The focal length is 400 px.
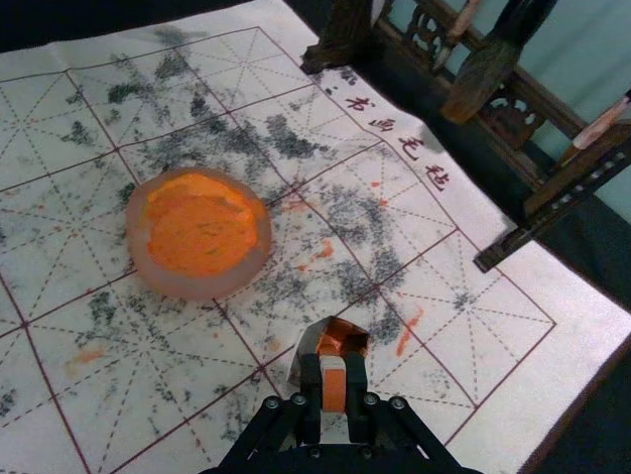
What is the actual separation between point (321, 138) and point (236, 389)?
0.22 m

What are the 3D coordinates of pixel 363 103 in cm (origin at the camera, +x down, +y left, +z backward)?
(-13.0, -4.6, -38.5)

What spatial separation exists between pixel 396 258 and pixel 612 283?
0.19 m

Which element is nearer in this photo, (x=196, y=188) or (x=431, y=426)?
(x=431, y=426)

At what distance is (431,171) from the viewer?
1.135ft

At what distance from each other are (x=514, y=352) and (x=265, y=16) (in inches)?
15.96

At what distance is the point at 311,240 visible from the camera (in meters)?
0.29

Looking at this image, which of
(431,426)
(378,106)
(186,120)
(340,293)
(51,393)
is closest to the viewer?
(51,393)

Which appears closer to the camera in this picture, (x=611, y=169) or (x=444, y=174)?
(x=611, y=169)

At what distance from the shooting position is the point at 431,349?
26.7cm

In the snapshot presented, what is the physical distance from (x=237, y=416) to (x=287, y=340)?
0.05 m

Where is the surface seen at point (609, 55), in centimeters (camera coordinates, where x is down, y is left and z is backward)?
(-15.3, -24.8, -33.4)

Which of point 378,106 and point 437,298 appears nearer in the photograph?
point 437,298

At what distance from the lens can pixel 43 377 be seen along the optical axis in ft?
0.70

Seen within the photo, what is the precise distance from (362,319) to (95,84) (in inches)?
11.47

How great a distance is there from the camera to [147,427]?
0.21m

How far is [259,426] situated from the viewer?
12.0 cm

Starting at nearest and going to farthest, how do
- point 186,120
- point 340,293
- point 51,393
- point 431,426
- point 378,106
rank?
point 51,393, point 431,426, point 340,293, point 186,120, point 378,106

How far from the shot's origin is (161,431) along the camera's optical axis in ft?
0.69

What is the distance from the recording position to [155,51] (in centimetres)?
36.8

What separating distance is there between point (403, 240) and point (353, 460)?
0.22 m

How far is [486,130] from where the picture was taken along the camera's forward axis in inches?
12.20

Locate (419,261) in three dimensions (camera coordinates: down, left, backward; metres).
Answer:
(0.019, -0.079, -0.301)
